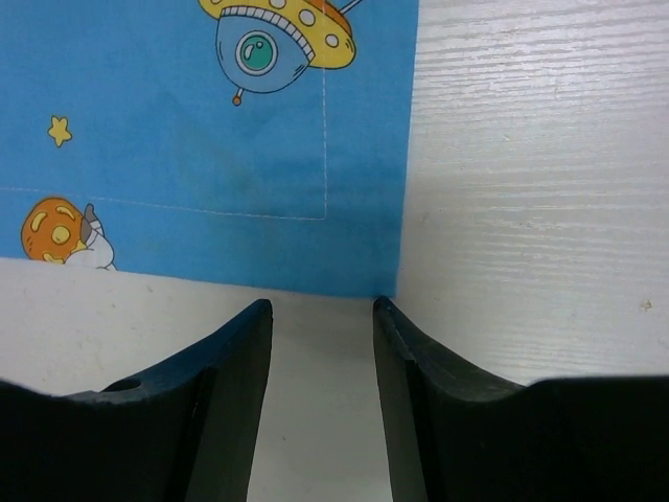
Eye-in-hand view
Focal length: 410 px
Which one is closer up, the mat at (209,157) or the spot at pixel (387,39)?
(1) the mat at (209,157) (2) the spot at pixel (387,39)

2

What is the distance between the camera and the spot at pixel (600,427)?
(1) 0.4 inches (2) 1.2 inches (3) 0.7 inches

2

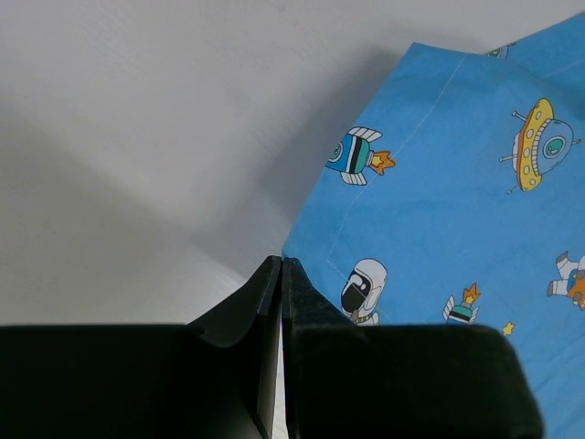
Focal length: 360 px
What is the distance between the camera and the spot at pixel (383,112)?
(1) 15.5 inches (2) 7.5 inches

2

